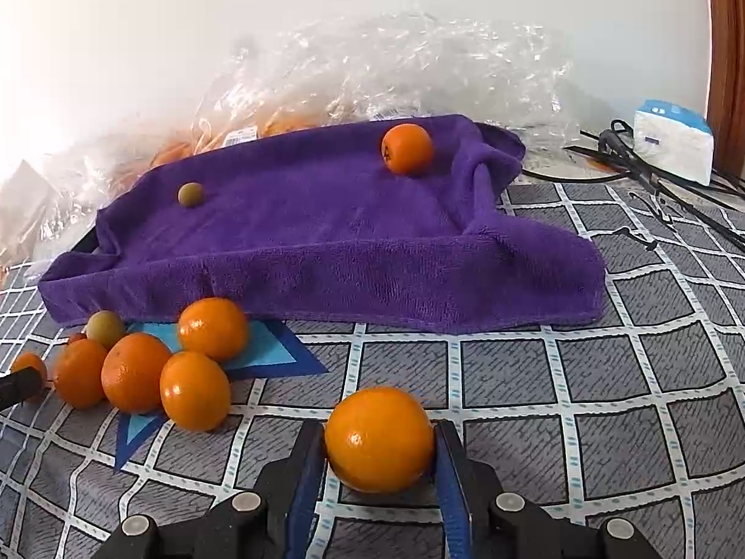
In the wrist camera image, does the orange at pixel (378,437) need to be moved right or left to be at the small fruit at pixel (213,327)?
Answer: left
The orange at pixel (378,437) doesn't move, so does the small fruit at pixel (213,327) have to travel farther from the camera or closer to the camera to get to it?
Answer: closer
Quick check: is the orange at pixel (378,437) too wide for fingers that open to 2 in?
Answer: nope
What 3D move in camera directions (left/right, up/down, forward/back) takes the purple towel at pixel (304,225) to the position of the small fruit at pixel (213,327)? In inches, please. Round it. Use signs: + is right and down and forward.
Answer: (-1, +3, -3)
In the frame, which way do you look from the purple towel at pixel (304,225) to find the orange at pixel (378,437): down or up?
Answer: down
